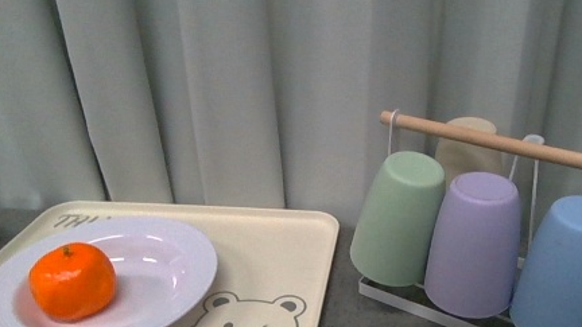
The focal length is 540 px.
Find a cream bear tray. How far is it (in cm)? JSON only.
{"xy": [274, 252], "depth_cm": 63.1}
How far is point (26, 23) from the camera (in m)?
0.576
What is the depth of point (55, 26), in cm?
59.0
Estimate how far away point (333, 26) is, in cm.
55.5
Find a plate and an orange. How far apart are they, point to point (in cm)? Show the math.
Plate: pixel (163, 259), depth ≈ 60.6 cm
Orange: pixel (73, 279), depth ≈ 49.9 cm
Offset in the image plane ≈ 5.0 cm
Depth offset = 60.6 − 49.9 = 10.7 cm
Total distance = √(offset in the image plane² + depth offset²) = √(5.0² + 10.7²) = 11.8 cm
